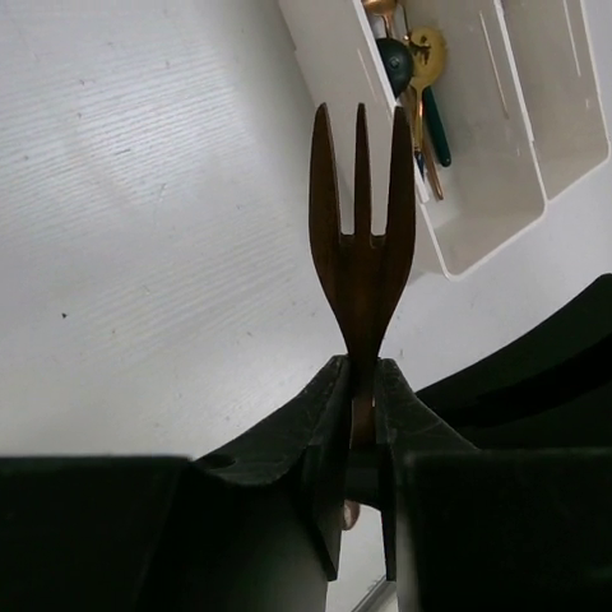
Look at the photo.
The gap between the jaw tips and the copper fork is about 36 millimetres.
